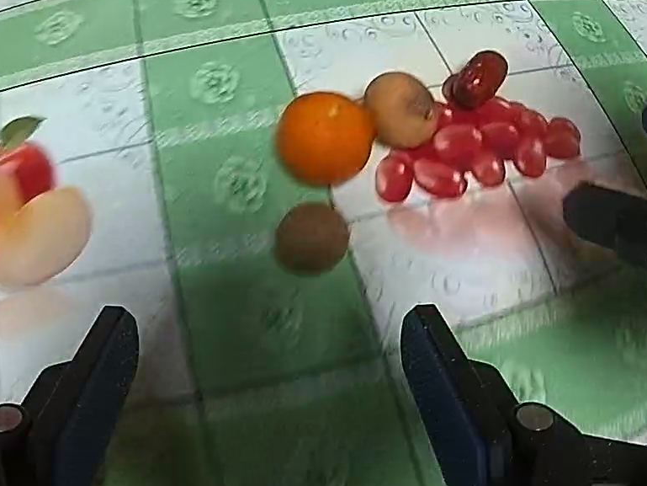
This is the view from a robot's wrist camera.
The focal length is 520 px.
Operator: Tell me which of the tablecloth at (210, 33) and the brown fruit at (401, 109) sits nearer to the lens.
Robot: brown fruit
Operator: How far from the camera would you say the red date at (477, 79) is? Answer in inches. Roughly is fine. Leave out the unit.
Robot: 7
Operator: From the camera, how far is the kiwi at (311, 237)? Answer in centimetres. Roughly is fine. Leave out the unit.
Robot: 15
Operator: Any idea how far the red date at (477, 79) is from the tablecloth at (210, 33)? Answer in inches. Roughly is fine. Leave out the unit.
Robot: 5
